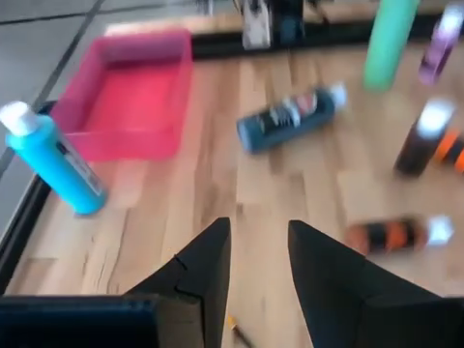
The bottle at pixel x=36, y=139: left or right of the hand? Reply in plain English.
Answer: Left.
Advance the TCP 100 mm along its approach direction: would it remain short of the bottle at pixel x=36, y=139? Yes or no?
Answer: Yes
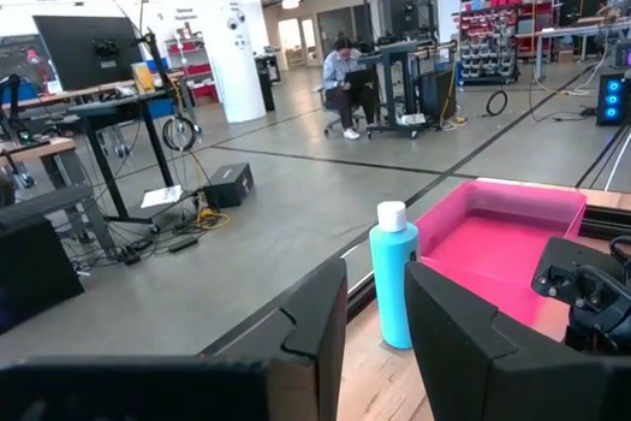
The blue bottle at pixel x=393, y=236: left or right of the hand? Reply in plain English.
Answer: Right.
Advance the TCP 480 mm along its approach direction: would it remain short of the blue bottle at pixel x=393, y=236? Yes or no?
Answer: No
